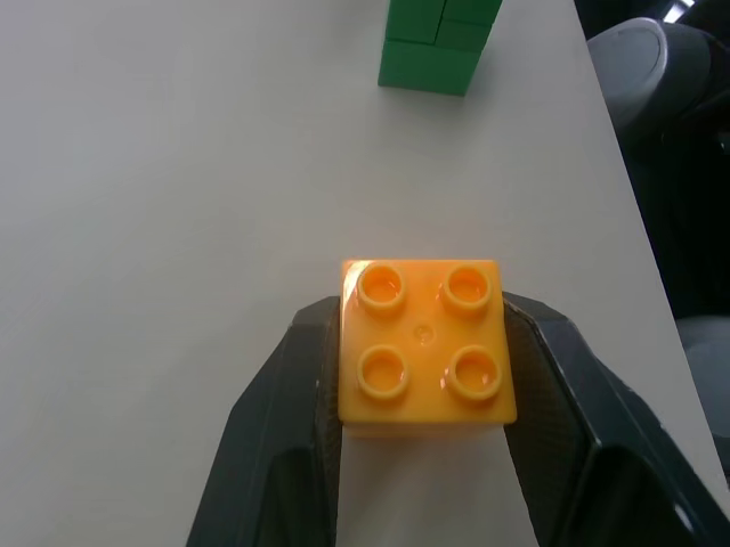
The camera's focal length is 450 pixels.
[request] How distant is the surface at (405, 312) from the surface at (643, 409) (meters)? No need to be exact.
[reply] Straight line: 0.04 m.
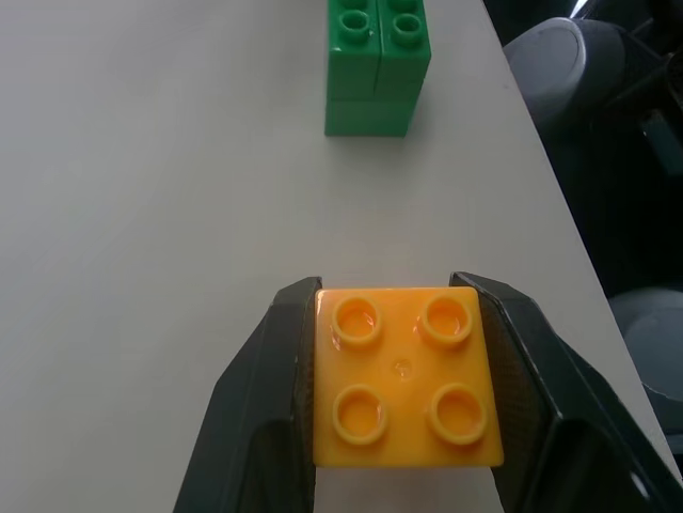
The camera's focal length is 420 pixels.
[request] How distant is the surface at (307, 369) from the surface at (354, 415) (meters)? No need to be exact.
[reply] Straight line: 0.01 m.
